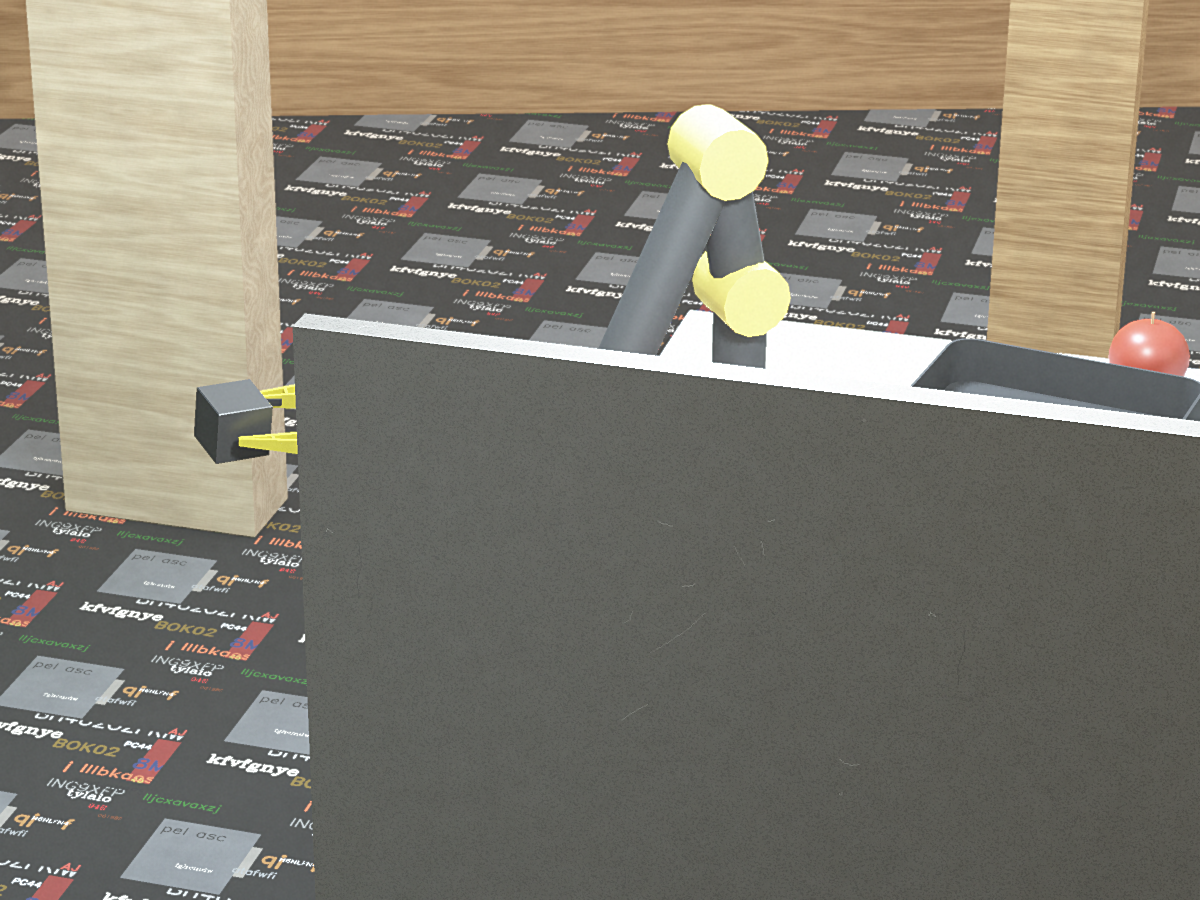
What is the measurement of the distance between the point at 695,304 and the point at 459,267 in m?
0.416

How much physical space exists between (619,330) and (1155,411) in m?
0.493

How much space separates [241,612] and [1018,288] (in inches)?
42.70

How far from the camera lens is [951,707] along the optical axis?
1.699 m

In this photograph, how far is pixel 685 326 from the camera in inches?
103.83

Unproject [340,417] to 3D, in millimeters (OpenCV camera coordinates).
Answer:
(-151, -19, 1729)

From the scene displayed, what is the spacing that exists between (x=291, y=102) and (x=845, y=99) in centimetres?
105.2

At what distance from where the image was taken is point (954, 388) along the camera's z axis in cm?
251.0

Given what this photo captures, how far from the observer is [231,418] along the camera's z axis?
2178 mm

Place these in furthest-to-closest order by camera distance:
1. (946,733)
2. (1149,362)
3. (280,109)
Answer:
(280,109) > (1149,362) > (946,733)

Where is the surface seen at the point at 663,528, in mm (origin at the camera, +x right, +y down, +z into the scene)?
(36, 45, 1701)

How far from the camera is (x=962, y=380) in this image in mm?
2524

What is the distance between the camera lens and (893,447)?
64.55 inches

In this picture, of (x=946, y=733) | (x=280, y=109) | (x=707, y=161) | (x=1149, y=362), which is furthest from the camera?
(x=280, y=109)

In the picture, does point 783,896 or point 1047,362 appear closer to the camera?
point 783,896

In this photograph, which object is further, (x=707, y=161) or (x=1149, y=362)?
(x=1149, y=362)

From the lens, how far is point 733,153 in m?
2.242

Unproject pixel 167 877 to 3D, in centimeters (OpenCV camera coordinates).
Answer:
(-48.2, 47.6, 330.7)

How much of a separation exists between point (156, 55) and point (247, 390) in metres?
1.662

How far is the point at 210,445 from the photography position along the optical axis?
2.196 meters

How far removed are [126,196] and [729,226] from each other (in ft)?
5.760

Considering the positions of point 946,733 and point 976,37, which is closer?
point 946,733

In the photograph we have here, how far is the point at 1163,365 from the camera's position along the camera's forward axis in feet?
8.122
